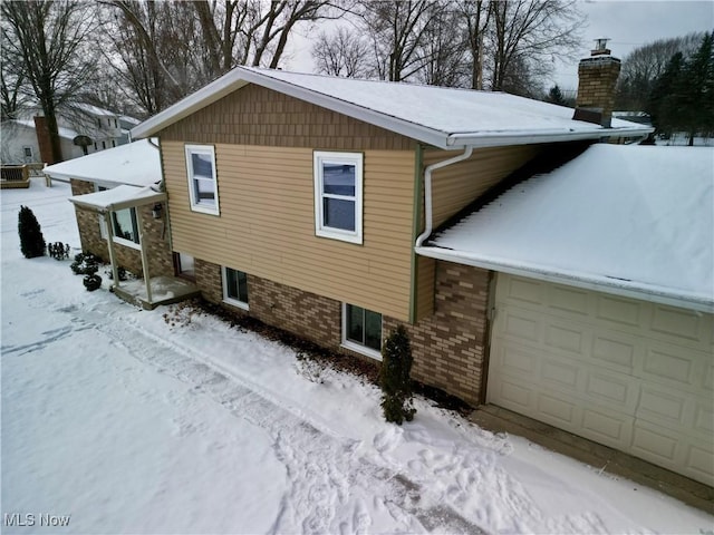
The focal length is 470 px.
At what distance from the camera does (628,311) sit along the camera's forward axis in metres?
5.92

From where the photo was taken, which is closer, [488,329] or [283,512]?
[283,512]

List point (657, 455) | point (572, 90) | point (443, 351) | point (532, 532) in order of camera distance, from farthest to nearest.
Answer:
1. point (572, 90)
2. point (443, 351)
3. point (657, 455)
4. point (532, 532)

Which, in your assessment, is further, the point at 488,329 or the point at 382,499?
the point at 488,329

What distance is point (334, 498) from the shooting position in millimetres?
5621

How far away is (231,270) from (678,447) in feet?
29.7

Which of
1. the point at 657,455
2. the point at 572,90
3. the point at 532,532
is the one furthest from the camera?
the point at 572,90

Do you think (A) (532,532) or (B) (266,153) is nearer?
(A) (532,532)

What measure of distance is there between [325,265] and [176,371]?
3.41 metres

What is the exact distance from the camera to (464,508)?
5.44m

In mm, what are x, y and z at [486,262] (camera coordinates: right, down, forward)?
(1735, -67, 6215)

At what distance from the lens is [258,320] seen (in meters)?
10.5

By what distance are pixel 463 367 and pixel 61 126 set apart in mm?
47581

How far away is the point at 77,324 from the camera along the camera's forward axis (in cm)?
1055

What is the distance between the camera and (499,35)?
29875 millimetres

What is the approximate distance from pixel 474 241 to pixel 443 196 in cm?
83

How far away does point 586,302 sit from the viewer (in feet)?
20.5

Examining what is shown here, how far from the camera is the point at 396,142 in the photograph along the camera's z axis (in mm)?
6551

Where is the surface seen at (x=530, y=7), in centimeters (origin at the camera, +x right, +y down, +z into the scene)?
(1112, -1669, 2983)

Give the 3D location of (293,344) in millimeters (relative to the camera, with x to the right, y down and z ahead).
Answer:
(-1287, 1584, 9508)

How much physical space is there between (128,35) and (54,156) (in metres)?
9.61

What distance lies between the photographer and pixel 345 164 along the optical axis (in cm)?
736

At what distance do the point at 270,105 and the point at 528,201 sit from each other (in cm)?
466
